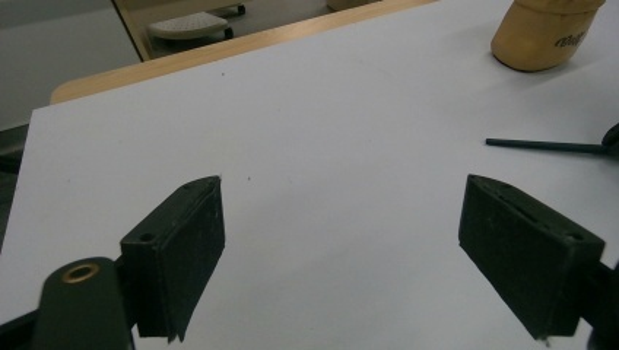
viewer distance to point (394, 219) = 222 millimeters
the cup located at (543, 37) z-depth = 309 millimeters
depth at the pencil located at (543, 146) = 259 millimeters
point (232, 60) camera range = 391 millimeters
